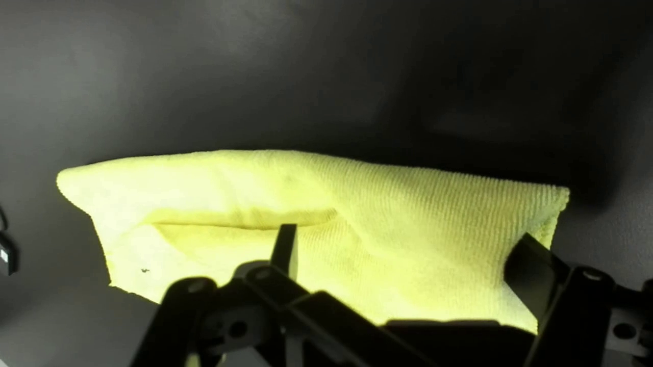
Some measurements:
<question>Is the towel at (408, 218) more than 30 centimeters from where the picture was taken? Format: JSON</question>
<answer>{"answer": false}</answer>
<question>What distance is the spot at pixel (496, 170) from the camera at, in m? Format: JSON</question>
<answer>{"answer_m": 0.163}</answer>
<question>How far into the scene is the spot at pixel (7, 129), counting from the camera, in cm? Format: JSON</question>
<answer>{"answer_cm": 37.7}</answer>
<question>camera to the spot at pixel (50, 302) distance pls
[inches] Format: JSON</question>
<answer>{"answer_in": 22.2}</answer>
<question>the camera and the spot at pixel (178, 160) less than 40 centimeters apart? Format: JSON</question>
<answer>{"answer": true}</answer>
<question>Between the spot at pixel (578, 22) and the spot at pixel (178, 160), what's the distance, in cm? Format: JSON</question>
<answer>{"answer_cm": 22.4}</answer>
